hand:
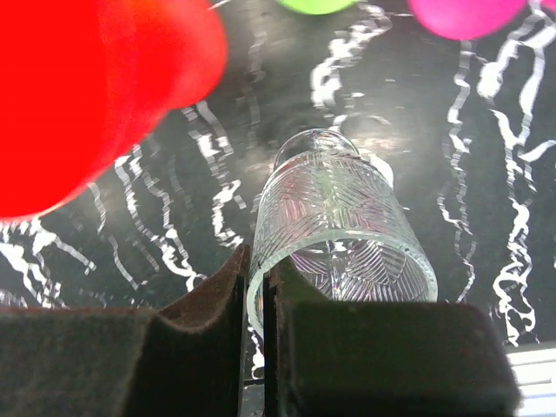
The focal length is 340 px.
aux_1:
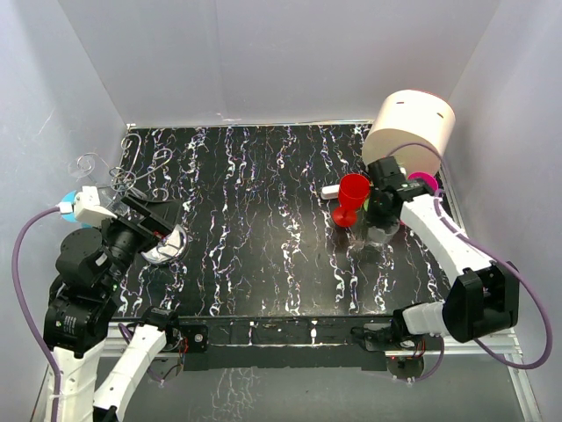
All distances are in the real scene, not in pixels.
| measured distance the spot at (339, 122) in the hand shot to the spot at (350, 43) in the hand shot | 5 cm. |
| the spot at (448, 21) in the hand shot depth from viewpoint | 20 cm. |
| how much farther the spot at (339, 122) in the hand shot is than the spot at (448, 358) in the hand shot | 20 cm. |
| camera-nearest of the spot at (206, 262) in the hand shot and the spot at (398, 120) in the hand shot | The spot at (398, 120) in the hand shot. |
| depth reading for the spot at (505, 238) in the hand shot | 27 cm. |
